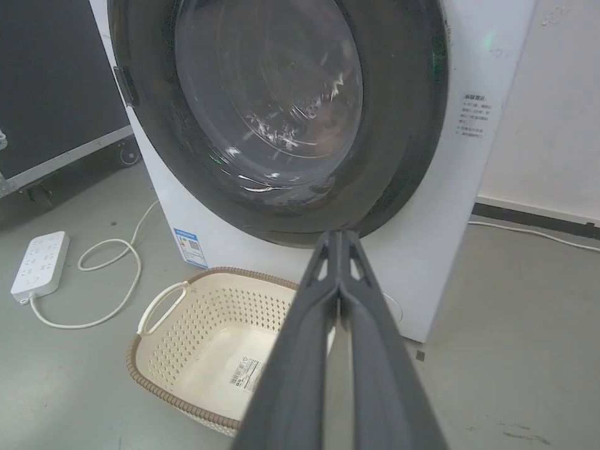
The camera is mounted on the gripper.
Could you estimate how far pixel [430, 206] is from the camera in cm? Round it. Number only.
41
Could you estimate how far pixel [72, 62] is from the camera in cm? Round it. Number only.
102
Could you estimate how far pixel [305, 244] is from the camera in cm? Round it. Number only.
50
